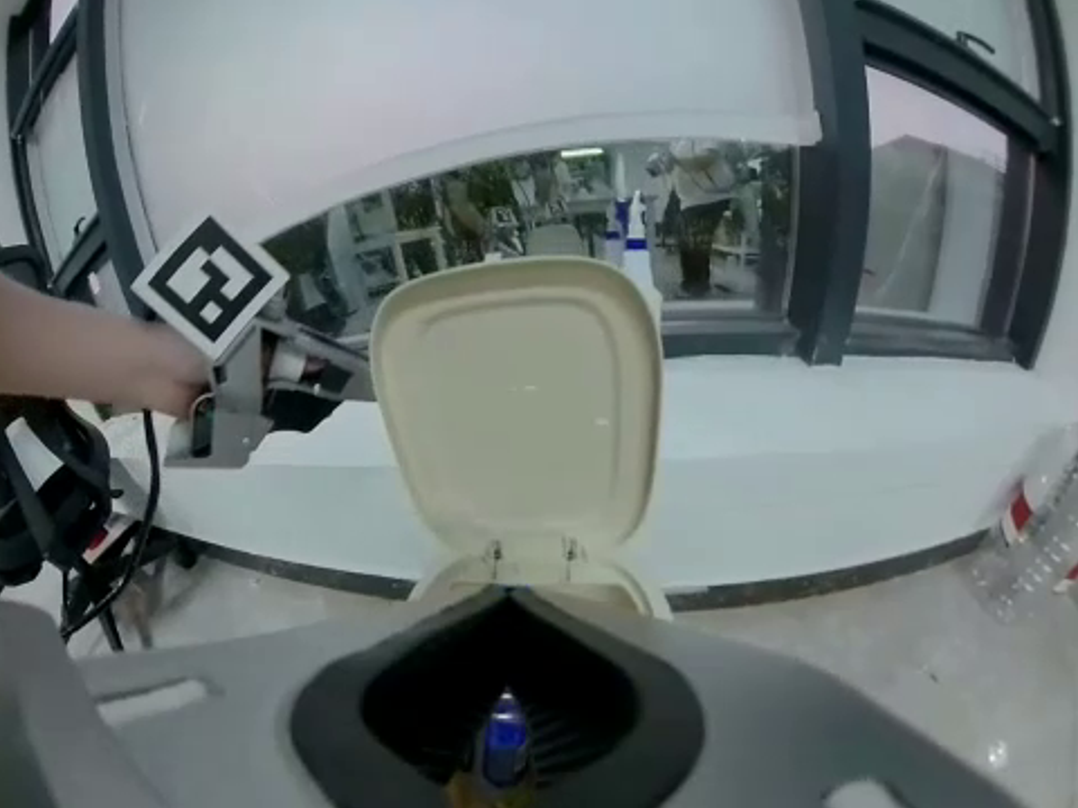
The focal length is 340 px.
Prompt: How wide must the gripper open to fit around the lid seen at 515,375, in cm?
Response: 18.7 centimeters wide.

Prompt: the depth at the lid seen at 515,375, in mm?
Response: I'd say 218 millimeters.

